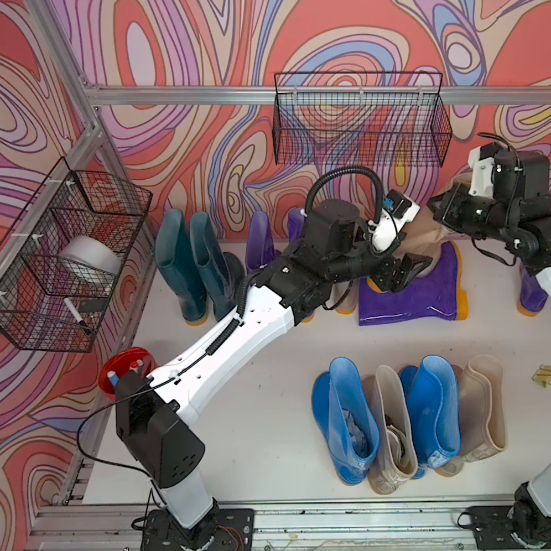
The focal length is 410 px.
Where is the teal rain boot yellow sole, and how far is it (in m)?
(178, 268), 0.834 m
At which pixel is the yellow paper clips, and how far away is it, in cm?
(541, 377), 93.5 cm
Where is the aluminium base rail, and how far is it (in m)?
(361, 549), 0.740 m
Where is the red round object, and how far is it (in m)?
(120, 363), 0.823 m
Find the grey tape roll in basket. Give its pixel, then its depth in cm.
(84, 255), 74.5 cm
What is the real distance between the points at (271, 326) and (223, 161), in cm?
70.2
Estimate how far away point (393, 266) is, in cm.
60.0
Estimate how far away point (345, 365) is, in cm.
68.7
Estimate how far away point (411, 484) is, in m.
0.804
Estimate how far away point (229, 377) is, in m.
0.485
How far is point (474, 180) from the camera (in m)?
0.639
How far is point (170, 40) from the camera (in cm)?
84.1
